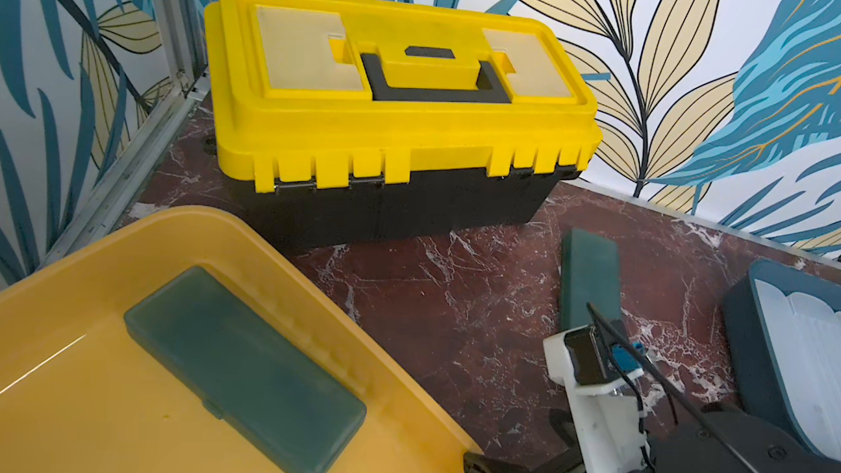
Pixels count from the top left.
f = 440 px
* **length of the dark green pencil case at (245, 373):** 19.5 cm
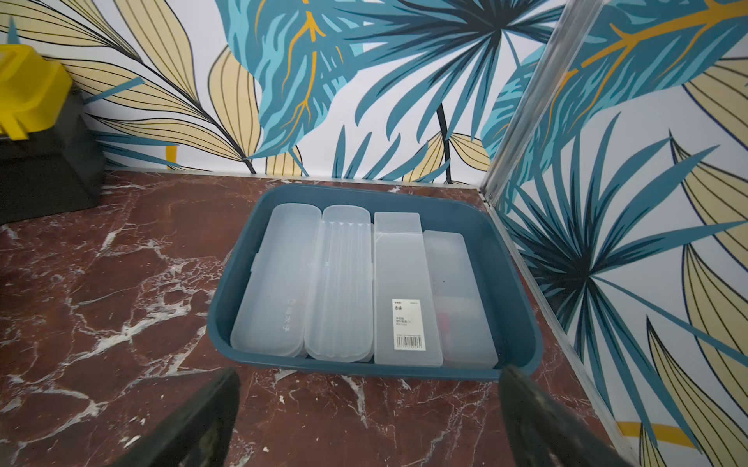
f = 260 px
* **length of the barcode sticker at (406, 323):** 5.3 cm
